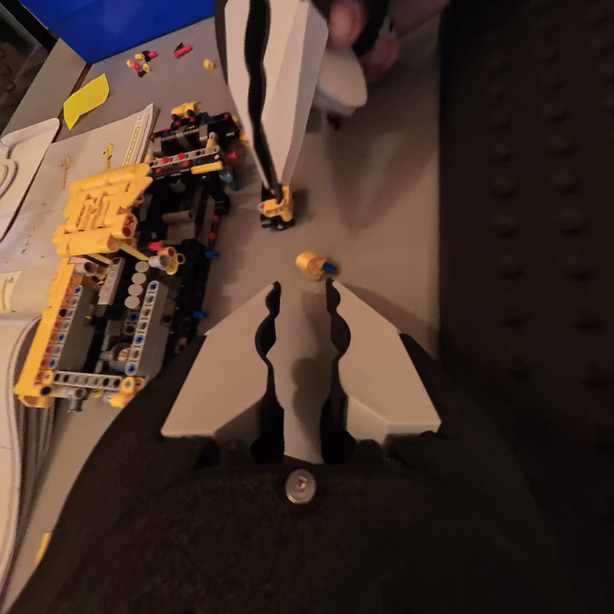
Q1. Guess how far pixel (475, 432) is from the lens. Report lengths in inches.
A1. About 2.5 inches.

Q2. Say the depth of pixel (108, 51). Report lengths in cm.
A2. 38.6 centimeters.

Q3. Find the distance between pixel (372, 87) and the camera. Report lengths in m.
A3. That's 0.206 meters.

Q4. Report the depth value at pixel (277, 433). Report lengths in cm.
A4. Around 14.6 centimeters.

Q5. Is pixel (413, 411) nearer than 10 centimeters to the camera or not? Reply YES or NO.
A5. YES

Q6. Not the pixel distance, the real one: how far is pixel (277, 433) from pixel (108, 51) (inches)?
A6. Around 23.1 inches, point to point.

